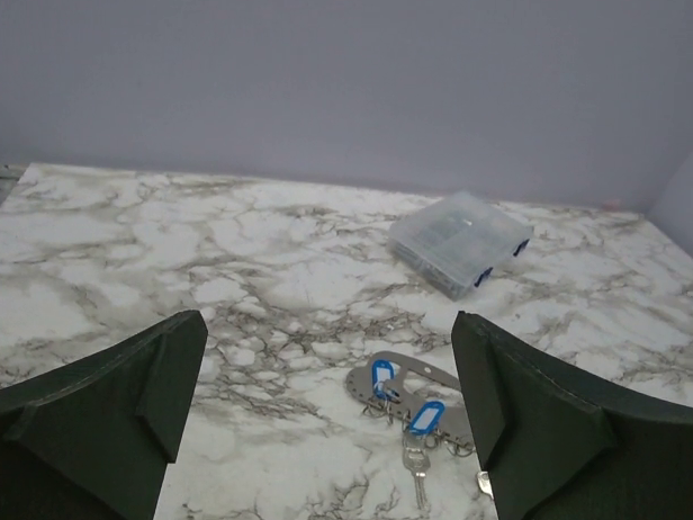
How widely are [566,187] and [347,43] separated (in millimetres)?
512

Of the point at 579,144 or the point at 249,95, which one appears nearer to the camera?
the point at 249,95

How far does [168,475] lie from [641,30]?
33.36 inches

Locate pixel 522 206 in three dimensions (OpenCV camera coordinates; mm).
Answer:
(331, -100, 826)

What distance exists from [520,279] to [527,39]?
35.1 cm

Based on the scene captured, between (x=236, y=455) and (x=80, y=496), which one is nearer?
(x=80, y=496)

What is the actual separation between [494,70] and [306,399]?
1.816 feet

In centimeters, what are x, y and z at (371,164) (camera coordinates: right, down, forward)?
(4.2, -15.8, 74.0)

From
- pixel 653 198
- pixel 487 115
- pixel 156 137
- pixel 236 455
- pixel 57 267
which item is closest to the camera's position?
pixel 236 455

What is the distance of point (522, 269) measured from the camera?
0.66 metres

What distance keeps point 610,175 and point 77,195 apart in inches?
35.83

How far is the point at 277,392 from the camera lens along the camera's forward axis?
42.0 centimetres

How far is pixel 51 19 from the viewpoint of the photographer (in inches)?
20.89

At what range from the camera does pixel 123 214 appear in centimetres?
57.4

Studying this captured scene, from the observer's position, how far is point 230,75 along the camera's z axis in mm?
609

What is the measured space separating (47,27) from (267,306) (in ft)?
1.42

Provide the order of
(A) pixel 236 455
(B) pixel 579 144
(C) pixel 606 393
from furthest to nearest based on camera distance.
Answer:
(B) pixel 579 144, (A) pixel 236 455, (C) pixel 606 393

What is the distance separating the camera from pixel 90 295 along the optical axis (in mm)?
462

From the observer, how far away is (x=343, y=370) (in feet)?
1.49

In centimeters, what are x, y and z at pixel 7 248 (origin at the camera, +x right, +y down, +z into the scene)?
(-38.0, -1.3, 49.0)

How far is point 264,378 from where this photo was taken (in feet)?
1.40

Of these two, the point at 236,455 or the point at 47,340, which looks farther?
the point at 47,340

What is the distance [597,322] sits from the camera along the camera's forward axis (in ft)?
1.98
